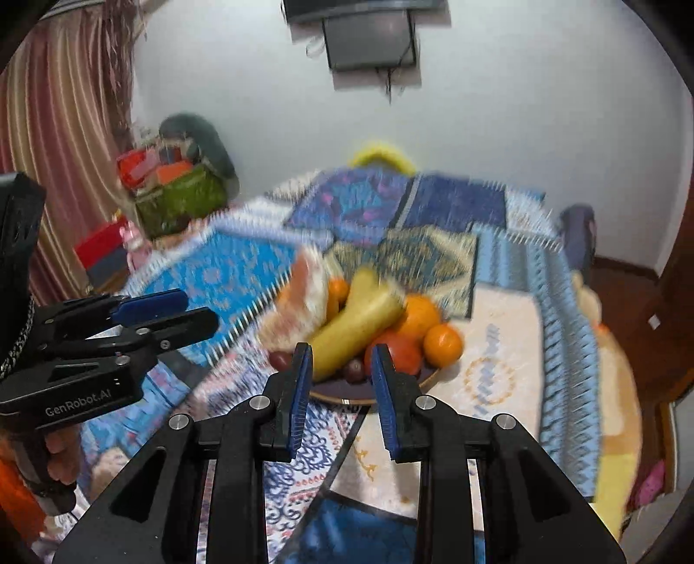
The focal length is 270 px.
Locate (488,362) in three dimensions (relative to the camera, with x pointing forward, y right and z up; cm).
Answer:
(23.4, 15.1, -7.6)

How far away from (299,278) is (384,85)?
3.943ft

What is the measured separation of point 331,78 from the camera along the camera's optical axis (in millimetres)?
1006

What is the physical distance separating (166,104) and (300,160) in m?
1.146

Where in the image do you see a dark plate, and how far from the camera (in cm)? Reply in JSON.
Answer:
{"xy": [347, 399], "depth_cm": 20.4}

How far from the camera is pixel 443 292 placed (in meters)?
0.328

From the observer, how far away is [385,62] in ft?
2.736

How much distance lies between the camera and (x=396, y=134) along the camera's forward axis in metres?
1.120

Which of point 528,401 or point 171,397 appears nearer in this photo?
point 528,401

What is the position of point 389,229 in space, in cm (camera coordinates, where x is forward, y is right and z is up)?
(46.8, 9.1, 10.3)

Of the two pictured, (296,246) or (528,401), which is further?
(296,246)

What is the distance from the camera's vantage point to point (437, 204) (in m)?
0.478

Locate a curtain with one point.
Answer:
(57,143)

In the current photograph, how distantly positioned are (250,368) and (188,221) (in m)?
1.057

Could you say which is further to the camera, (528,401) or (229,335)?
(229,335)

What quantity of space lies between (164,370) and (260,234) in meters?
0.311

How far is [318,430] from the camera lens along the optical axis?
0.692 ft

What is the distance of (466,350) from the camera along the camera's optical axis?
0.823ft

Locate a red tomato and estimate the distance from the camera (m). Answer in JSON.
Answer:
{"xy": [401, 354], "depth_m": 0.211}

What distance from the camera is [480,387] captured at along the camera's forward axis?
0.217m
